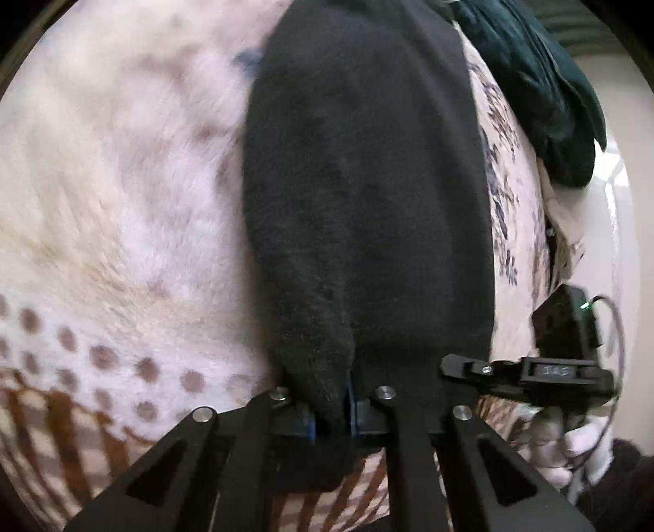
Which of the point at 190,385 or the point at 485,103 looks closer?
the point at 190,385

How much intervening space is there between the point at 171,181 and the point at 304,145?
6.9cm

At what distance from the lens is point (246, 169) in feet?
0.359

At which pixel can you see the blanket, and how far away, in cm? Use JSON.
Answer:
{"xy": [122, 213], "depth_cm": 7.7}

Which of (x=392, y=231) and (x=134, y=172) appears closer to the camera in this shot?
(x=134, y=172)

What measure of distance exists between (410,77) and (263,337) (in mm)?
237

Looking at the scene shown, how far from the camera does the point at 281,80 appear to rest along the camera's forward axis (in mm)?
108

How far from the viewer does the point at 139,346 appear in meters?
0.084

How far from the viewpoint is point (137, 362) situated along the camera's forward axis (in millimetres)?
83

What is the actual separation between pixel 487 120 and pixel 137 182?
17.08 inches

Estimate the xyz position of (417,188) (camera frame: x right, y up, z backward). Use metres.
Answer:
(0.065, 0.063, -0.163)

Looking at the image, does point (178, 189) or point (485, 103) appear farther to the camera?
point (485, 103)

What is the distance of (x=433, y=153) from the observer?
0.577 feet

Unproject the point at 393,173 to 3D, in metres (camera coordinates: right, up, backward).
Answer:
(0.044, 0.069, -0.152)

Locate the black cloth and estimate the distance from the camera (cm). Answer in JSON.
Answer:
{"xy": [367, 184], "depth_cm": 14.1}

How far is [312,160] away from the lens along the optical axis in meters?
0.120

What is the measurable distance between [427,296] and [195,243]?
0.142 meters

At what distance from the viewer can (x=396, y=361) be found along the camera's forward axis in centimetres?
15.4

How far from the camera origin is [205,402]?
99 millimetres

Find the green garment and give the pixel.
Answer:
(543,82)
